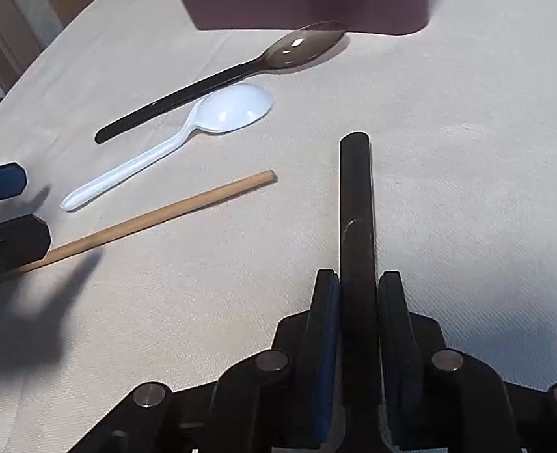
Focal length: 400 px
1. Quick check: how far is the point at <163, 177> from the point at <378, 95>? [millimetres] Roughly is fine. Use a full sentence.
The estimated distance from the point at <378, 95> to the point at <163, 177> is 113mm.
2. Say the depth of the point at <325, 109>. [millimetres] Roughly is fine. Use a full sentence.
The distance between the lens and the point at <325, 109> is 183mm.
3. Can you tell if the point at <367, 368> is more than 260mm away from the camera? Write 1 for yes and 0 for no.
0
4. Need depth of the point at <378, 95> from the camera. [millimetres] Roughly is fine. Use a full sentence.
The photo places the point at <378, 95> at a depth of 178mm.
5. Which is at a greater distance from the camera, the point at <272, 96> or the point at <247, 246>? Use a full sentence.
Comparing how far the point at <272, 96> and the point at <247, 246> are from the camera, the farther is the point at <272, 96>.
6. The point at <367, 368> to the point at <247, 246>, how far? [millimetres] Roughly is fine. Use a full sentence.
The point at <367, 368> and the point at <247, 246> are 70mm apart.
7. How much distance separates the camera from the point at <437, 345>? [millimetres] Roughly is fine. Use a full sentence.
The point at <437, 345> lies at roughly 87mm from the camera.
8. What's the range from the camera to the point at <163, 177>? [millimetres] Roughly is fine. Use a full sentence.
Measured from the camera, the point at <163, 177> is 195mm away.
